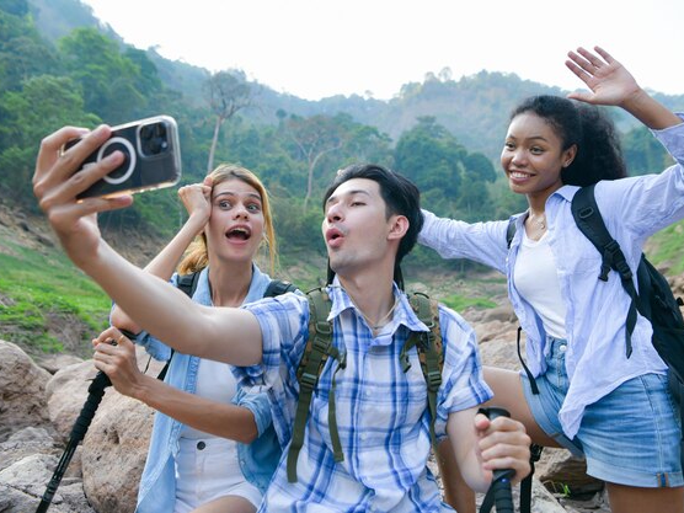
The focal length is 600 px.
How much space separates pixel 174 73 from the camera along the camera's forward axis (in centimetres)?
6893

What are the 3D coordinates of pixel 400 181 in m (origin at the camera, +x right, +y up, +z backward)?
(0.22, 0.29, -2.28)

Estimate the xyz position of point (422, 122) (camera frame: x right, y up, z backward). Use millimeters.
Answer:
(7648, 12726, -56597)

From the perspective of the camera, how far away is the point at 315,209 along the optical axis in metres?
35.2

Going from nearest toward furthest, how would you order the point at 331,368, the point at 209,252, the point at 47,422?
1. the point at 331,368
2. the point at 209,252
3. the point at 47,422

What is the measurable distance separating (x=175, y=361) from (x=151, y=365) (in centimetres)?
199

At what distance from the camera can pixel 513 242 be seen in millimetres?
2618

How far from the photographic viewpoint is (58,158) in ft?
4.41

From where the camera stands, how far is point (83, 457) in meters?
3.39

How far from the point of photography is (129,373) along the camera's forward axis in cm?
197

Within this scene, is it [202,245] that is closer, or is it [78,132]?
[78,132]

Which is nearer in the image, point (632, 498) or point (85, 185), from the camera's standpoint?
point (85, 185)

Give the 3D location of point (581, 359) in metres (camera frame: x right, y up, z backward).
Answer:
(0.88, -0.38, -2.19)

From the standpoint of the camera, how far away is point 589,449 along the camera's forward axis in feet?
7.35

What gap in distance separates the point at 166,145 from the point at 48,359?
7894mm

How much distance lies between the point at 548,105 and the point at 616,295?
867 millimetres

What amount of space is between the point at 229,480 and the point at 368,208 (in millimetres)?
1125

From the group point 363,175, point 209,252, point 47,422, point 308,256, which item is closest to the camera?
point 363,175

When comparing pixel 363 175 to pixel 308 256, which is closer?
pixel 363 175

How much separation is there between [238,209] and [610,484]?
1848 millimetres

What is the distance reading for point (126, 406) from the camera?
3.41 meters

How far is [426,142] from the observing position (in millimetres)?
47608

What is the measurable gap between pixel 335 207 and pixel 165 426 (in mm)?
1058
